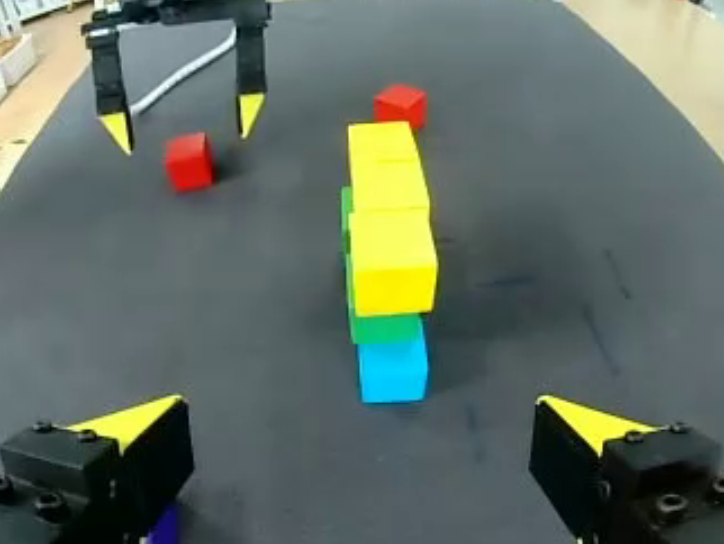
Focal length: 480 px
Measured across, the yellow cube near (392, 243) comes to 3.0 cm.
